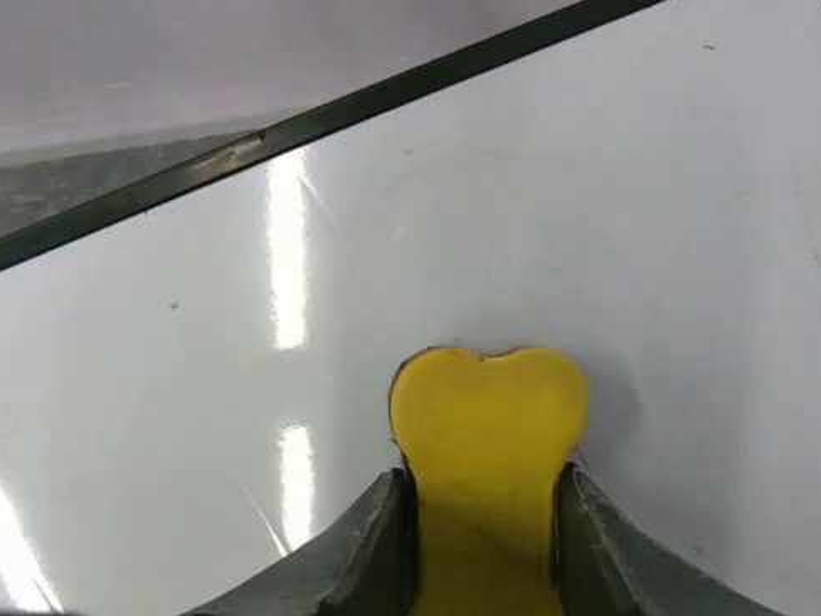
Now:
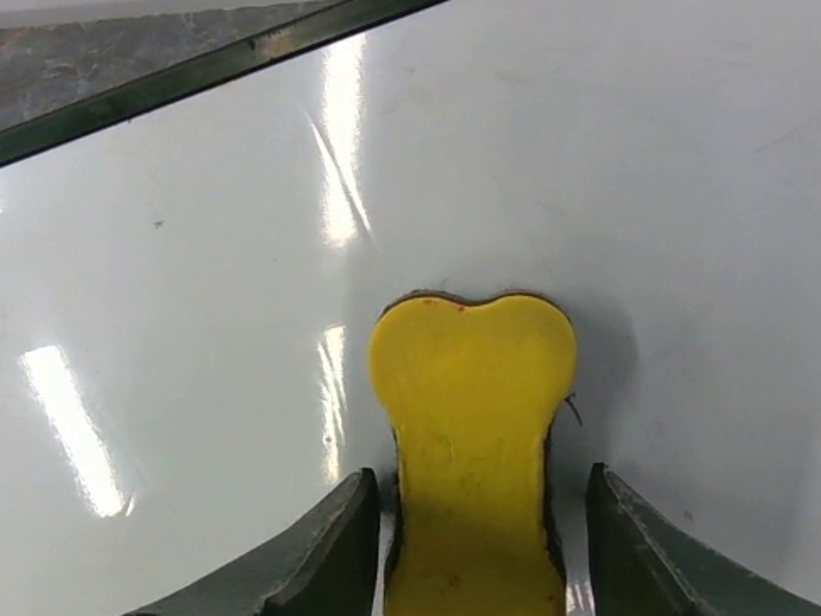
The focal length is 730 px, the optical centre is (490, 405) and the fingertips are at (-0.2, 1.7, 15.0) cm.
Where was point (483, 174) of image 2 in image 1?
[480, 240]
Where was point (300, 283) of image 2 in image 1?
[310, 353]
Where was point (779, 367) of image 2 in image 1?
[768, 401]
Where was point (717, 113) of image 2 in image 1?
[684, 174]
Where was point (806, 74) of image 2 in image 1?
[757, 136]
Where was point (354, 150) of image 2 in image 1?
[358, 227]
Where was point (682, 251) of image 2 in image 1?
[669, 301]
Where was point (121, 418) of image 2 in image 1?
[131, 499]
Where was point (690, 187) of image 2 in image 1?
[669, 242]
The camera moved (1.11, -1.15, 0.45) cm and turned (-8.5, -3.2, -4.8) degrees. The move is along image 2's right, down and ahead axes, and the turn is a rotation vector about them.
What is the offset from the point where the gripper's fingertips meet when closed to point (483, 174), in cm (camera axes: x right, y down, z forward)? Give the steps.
Match in image 1: (480, 240)
Lens distortion: small
With the camera's turn undone = (480, 240) rotated by (8.5, 3.2, 4.8) degrees = (541, 123)
Shift in x = 541 - 483 = 58 px
Pixels from centre = 541 - 490 = 51 px
Depth = (focal length * move right - pixels from centre * move ahead) / shift = (730 * 1.11 - 51 * 0.45) / 58 = (810.3 - 22.95) / 58 = 787.35 / 58 = 13.6 cm
Right of the camera = (x - centre x) * depth / focal length = (483 - 490) * 13.6 / 730 = -0.1 cm
Down from the camera = (y - centre y) * depth / focal length = (174 - 405) * 13.6 / 730 = -4.3 cm
Offset = (right, down, depth) - fingertips = (-0.1, -4.3, 13.6) - (-0.2, 1.7, 15.0) = (0.1, -6.0, -1.4) cm
Is that point where the fingertips would close? no
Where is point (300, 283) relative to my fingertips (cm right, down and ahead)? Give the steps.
Match in image 1: (310, 353)
Lens distortion: small
With the camera's turn undone = (310, 353) rotated by (8.5, 3.2, 4.8) degrees = (359, 230)
Shift in x = 359 - 300 = 59 px
Pixels from centre = 359 - 490 = -131 px
Depth = (focal length * move right - pixels from centre * move ahead) / shift = (730 * 1.11 - (-131) * 0.45) / 59 = (810.3 - (-58.95)) / 59 = 869.25 / 59 = 14.7 cm
Right of the camera = (x - centre x) * depth / focal length = (300 - 490) * 14.7 / 730 = -3.8 cm
Down from the camera = (y - centre y) * depth / focal length = (283 - 405) * 14.7 / 730 = -2.5 cm
Offset = (right, down, depth) - fingertips = (-3.8, -2.5, 14.7) - (-0.2, 1.7, 15.0) = (-3.6, -4.2, -0.3) cm
Is that point where the fingertips would close? no
